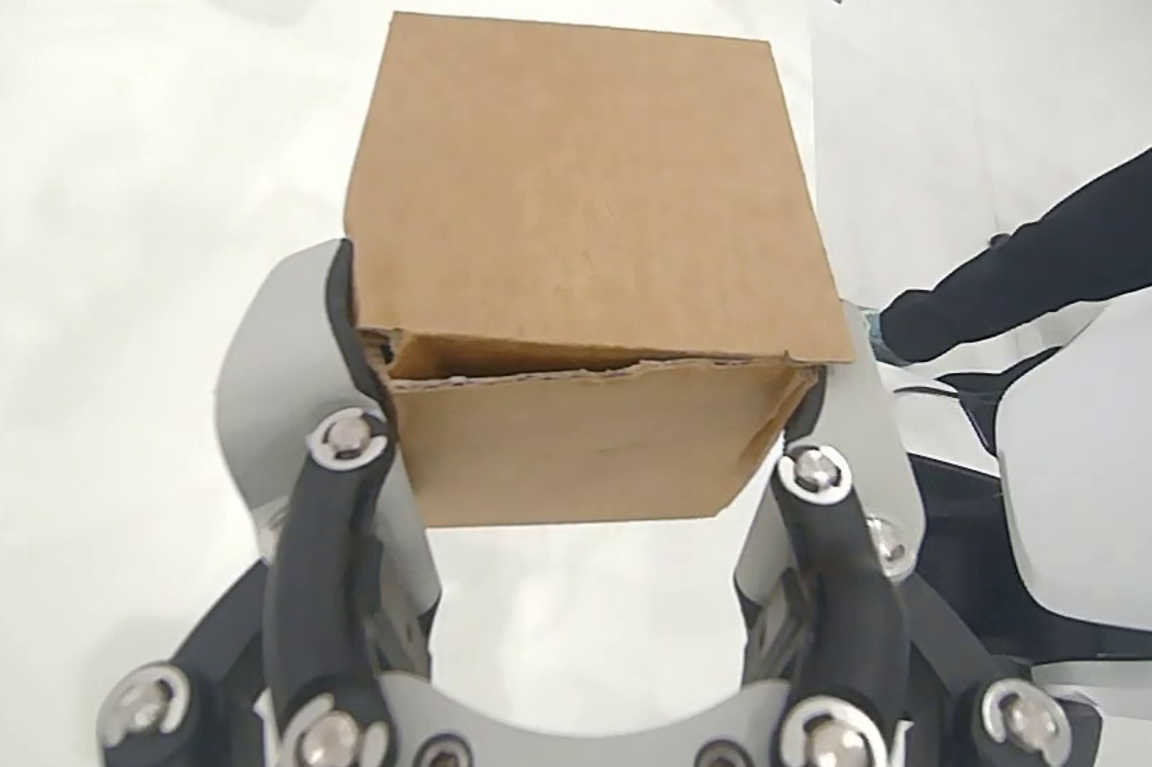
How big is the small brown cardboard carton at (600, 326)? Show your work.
True span ≈ 10.5 cm
Endpoints: (591, 28), (606, 520)
Span in the image = √((606 - 591)² + (520 - 28)²) = 492 px
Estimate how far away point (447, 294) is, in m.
0.101
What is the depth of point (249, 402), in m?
0.085
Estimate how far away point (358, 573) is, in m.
0.074
